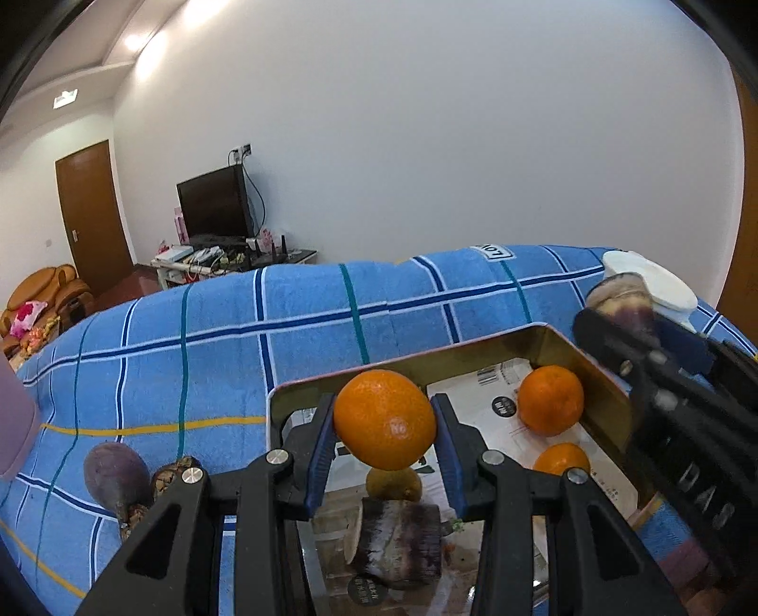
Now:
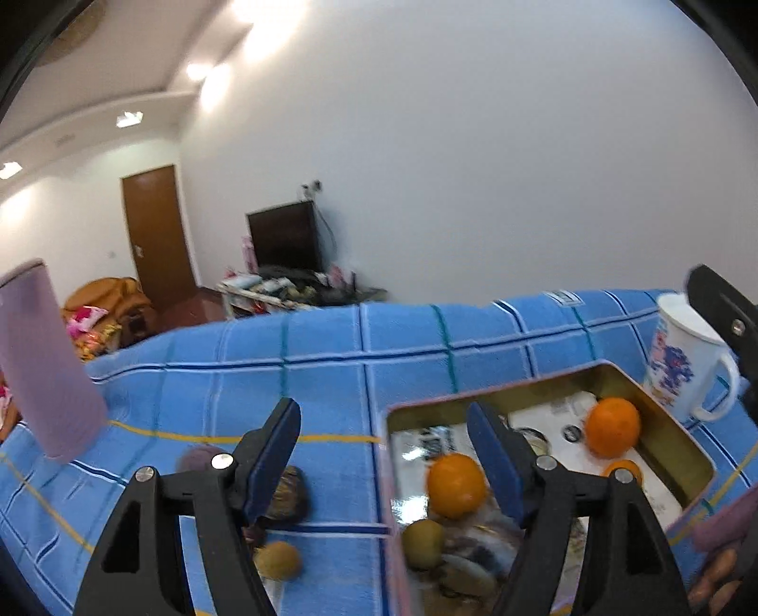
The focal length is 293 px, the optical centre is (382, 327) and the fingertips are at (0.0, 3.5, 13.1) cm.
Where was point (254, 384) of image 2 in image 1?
[157, 366]
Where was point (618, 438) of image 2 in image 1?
[559, 413]
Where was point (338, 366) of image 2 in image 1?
[236, 338]
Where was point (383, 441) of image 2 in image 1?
[279, 422]
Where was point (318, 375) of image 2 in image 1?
[217, 350]
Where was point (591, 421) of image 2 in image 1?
[526, 393]
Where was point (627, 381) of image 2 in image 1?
[569, 346]
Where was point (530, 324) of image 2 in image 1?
[452, 281]
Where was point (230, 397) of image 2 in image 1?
[136, 384]
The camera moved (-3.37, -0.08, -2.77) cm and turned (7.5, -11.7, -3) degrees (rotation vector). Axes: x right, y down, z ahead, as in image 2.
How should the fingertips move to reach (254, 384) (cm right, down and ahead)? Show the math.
Same point in image 1: (157, 366)
Lens distortion: too large to triangulate
Depth by eye: about 26.0 cm
Right of the camera: about -12.4 cm
Down from the camera: about 5.5 cm
Offset = (right, down, depth) - fingertips = (-12.4, 5.5, 26.0) - (0.0, 3.5, 13.1) = (-12.4, 2.0, 12.9) cm
Between the fingers? no
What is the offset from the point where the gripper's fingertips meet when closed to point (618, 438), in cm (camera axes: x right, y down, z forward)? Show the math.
Same point in image 1: (559, 413)
Lens distortion: too large to triangulate
Depth by eye: about 14.4 cm
Right of the camera: about 16.6 cm
Down from the camera: about 7.8 cm
Offset = (right, down, depth) - fingertips = (16.6, 7.8, 14.4) - (0.0, 3.5, 13.1) = (16.6, 4.3, 1.3) cm
Between the fingers? no
